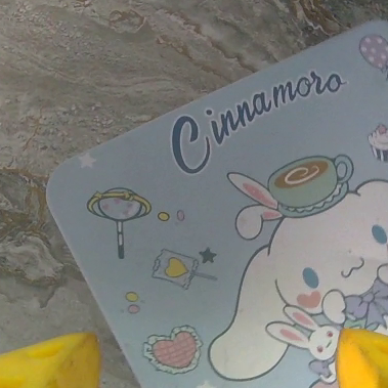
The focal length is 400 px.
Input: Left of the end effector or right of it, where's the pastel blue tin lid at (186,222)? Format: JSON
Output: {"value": "left"}
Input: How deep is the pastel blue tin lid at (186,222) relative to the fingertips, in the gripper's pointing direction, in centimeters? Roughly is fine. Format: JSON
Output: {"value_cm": 6}
